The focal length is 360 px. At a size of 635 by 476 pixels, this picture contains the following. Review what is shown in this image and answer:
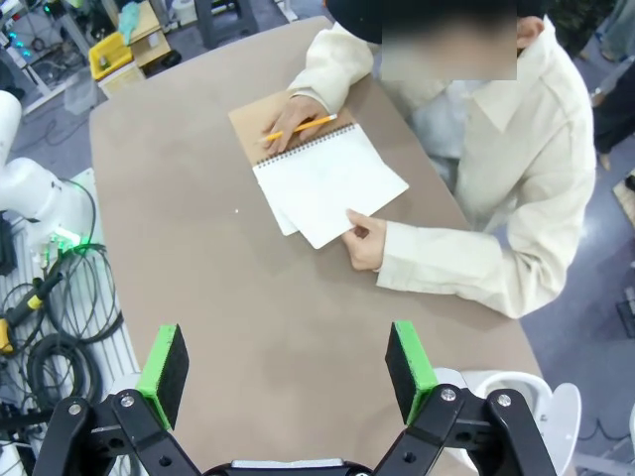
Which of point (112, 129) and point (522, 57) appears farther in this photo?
point (112, 129)

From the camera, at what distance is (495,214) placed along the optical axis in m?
0.603

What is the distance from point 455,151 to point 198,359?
60.0cm

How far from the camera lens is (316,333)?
1.734ft

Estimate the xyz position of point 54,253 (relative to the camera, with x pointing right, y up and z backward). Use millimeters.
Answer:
(-602, -14, -670)

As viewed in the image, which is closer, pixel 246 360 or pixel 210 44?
pixel 246 360

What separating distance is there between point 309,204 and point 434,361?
31.8 centimetres

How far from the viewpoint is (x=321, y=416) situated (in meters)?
0.492

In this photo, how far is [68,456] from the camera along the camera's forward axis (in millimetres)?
61

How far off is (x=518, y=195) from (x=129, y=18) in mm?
2033

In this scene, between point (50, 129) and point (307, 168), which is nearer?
point (307, 168)

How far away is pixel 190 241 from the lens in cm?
57.6

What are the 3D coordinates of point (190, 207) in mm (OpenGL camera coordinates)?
(-218, 68, -594)

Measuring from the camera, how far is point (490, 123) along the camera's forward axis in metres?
0.464

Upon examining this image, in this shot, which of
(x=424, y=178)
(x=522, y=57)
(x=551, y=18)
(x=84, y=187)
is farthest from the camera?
(x=551, y=18)

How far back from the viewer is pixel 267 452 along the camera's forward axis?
0.475 m

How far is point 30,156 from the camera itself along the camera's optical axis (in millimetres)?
1835

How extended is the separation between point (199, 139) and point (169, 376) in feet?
1.991

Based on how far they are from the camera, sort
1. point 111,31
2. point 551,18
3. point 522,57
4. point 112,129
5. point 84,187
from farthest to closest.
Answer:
point 111,31 > point 551,18 > point 84,187 > point 112,129 > point 522,57

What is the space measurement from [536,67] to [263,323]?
1.747 feet

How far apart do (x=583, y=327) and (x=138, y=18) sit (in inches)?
110.88

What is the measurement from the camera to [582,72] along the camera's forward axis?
1.848 metres

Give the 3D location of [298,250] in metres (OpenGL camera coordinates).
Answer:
(-0.031, -0.005, -0.567)
